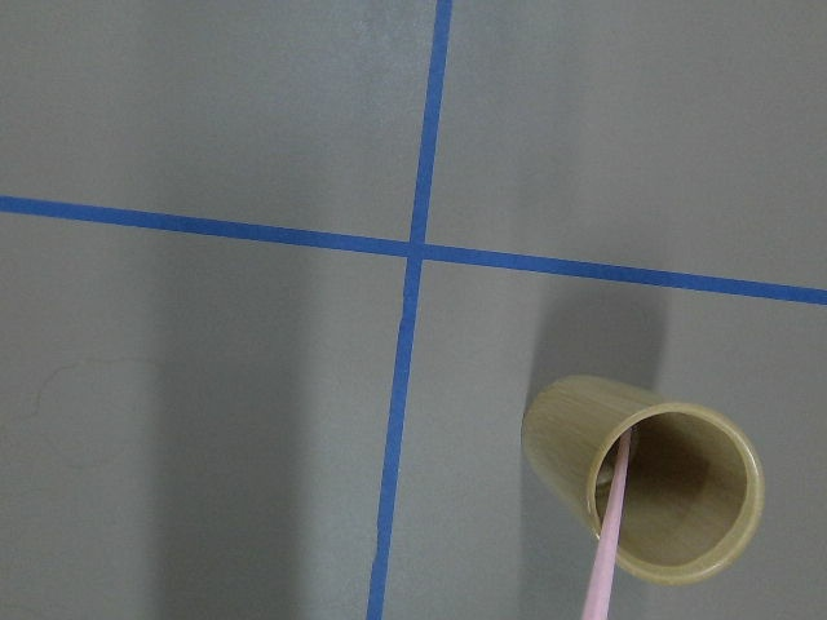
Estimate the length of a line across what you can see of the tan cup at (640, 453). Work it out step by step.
Actual span ≈ 13.4 cm
Edges: (570, 377), (735, 557)
Span in the image = √((735 - 570)² + (557 - 377)²) = 244 px
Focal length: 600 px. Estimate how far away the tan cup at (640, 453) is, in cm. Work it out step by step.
Depth = focal length × actual span / span in the image = 600 × 13.4 / 244 = 33.0 cm
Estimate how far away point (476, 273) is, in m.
0.389
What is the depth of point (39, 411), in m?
0.377
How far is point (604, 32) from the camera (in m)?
0.392
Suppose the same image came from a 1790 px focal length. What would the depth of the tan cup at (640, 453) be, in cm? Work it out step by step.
Depth = focal length × actual span / span in the image = 1790 × 13.4 / 244 = 98.3 cm
